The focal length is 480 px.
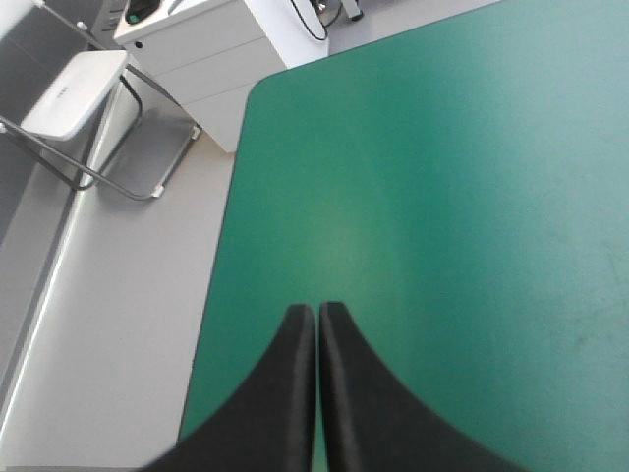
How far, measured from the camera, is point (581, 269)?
349 mm

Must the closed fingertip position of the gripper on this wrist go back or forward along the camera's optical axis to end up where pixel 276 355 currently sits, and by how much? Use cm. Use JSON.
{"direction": "back", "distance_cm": 2.9}

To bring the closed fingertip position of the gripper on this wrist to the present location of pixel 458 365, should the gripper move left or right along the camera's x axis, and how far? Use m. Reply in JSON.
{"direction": "right", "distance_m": 0.105}

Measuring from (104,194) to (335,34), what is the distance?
141.3 centimetres

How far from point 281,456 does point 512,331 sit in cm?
32.8

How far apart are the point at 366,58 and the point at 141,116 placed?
241.2cm

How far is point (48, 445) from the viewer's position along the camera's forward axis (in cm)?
182.4

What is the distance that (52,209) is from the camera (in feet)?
8.68

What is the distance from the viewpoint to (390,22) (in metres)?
1.98

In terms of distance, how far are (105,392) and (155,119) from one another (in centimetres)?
144.7

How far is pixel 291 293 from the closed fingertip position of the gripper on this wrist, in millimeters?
331

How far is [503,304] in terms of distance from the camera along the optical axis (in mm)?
360

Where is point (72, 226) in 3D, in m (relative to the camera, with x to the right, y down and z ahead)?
(-1.216, 0.076, 2.500)

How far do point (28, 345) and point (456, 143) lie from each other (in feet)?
7.61

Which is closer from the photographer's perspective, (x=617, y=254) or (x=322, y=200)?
(x=617, y=254)

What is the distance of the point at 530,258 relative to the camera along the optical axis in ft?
1.21

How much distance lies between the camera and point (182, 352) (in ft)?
5.82

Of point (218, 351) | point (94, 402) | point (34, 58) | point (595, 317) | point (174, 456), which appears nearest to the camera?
point (174, 456)

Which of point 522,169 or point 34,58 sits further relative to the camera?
point 34,58

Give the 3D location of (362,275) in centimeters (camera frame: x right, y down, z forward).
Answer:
(4.5, 5.6, 42.4)

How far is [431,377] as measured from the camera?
0.36 m

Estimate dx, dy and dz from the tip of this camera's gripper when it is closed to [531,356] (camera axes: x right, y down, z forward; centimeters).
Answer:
(14.9, 6.7, 21.5)

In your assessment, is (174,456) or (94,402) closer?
(174,456)

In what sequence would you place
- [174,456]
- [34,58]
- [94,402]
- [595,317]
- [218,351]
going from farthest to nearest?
[34,58] → [94,402] → [218,351] → [595,317] → [174,456]

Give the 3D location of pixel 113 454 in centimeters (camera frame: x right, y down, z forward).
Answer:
(-67.4, 83.2, 167.9)

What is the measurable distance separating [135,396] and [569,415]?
1.74 metres

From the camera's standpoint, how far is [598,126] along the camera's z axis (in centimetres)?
39.9
